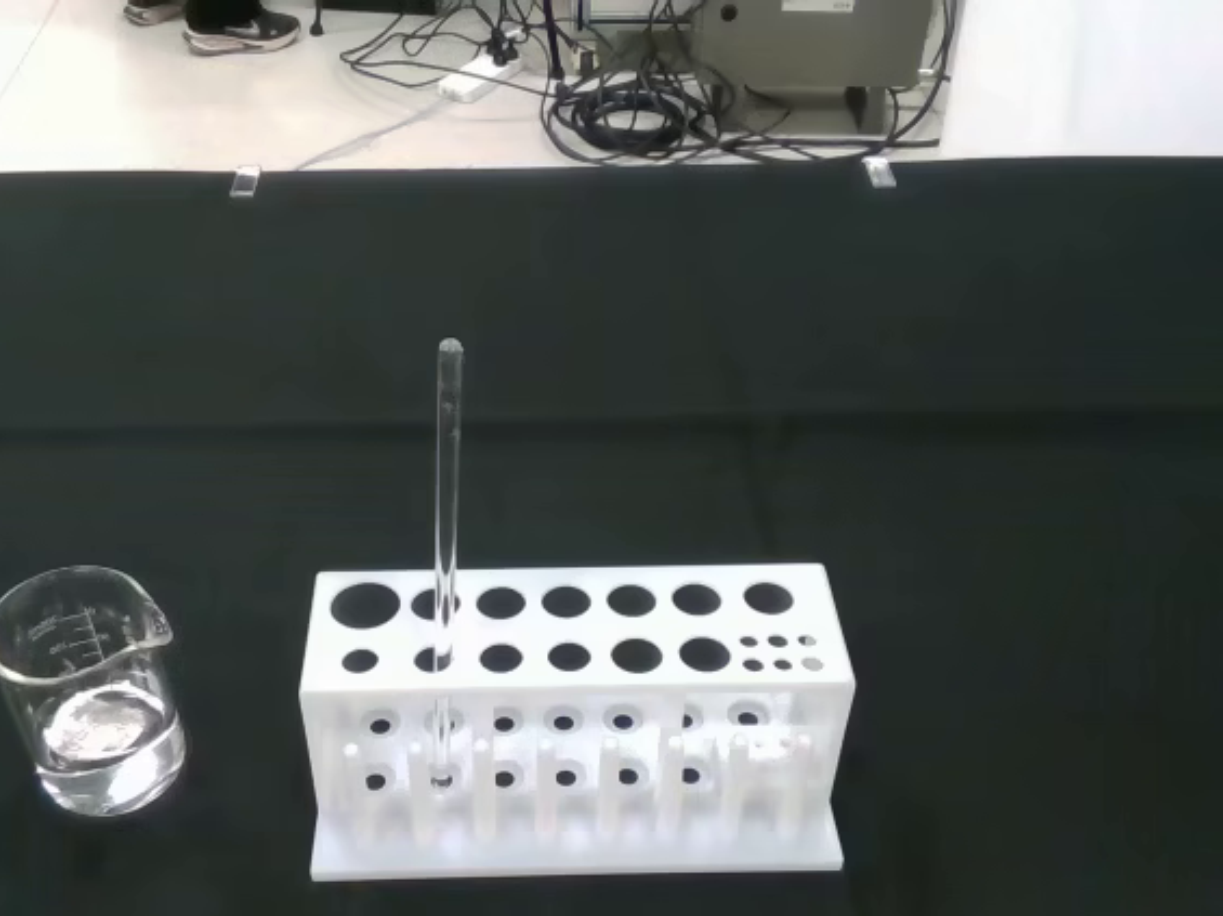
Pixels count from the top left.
Does the width of the white plastic test tube rack seen at [652, 713] exceed 10 cm? yes
Guess the length of the white plastic test tube rack seen at [652, 713]. Use cm. No need to be exact. ~23 cm
Estimate the camera's range to the white plastic test tube rack seen at [652, 713]. Use cm. No need to be exact. ~55 cm
